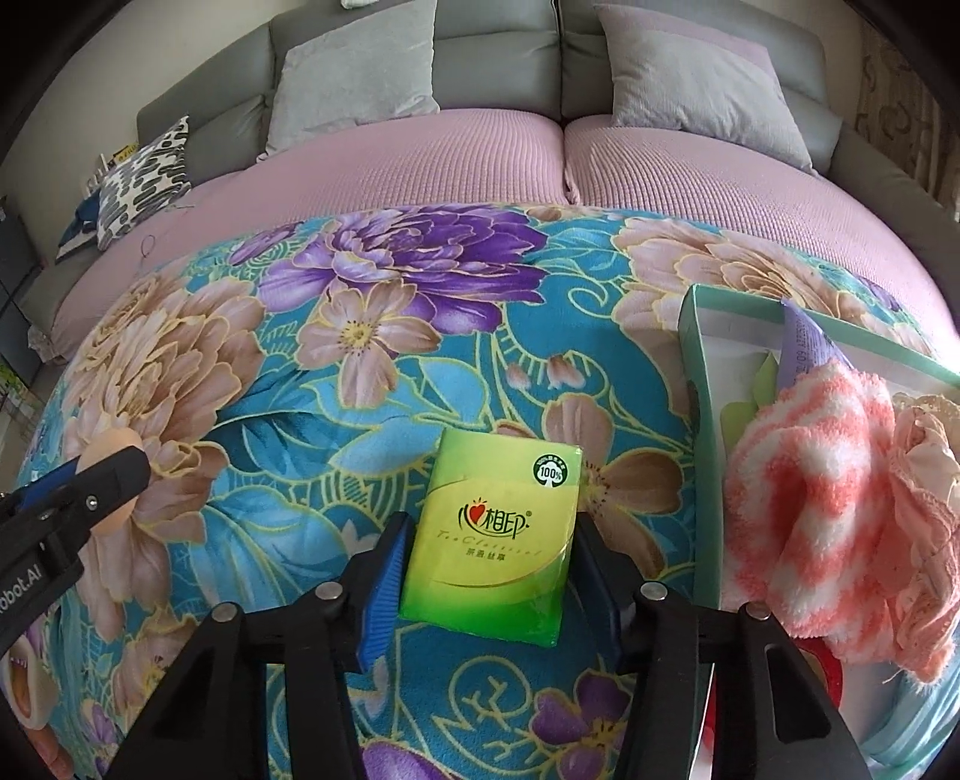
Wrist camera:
width of the green tissue pack in scene (inches) = 2
spatial distance the green tissue pack at (495, 536) to the green box at (699, 383) (inches) = 4
greater camera distance (the green tissue pack, the green box) = green box
